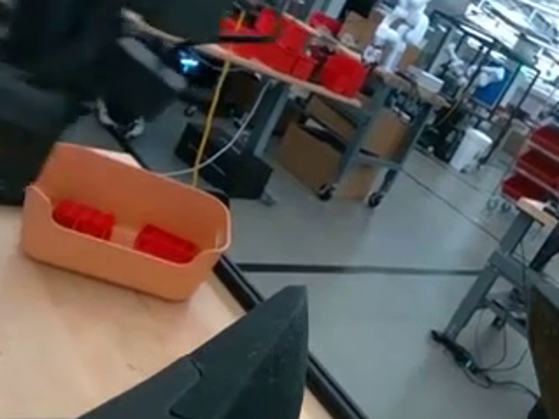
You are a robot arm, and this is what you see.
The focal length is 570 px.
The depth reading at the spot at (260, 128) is 134.2 inches.
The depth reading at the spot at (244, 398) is 2.7 inches.
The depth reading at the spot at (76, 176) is 25.9 inches.
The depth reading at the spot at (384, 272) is 126.0 inches.
